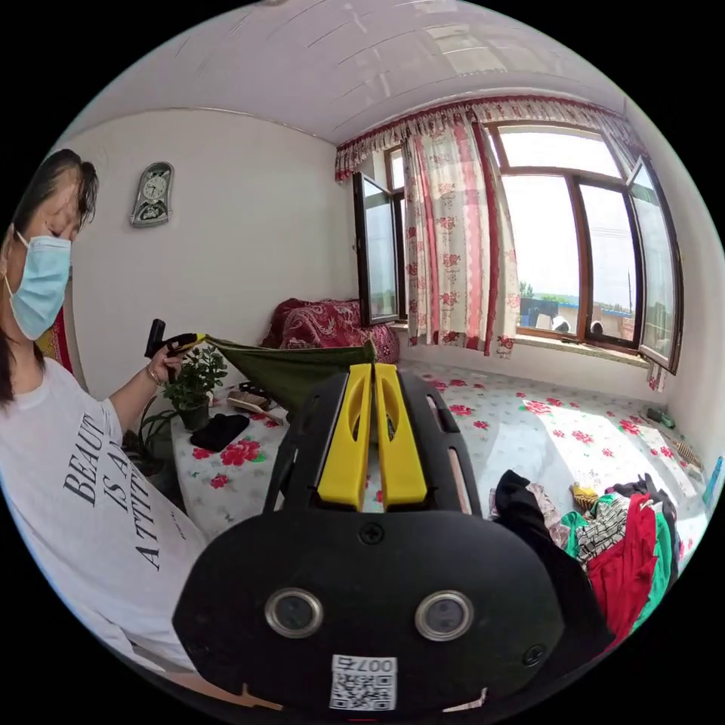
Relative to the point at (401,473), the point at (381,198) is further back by 1.61 metres.
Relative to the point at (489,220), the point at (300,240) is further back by 0.47 metres.
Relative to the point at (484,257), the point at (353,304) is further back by 0.53 metres.
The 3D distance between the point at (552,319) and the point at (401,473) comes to 2.15 metres.
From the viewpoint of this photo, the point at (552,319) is 1.39 metres away.
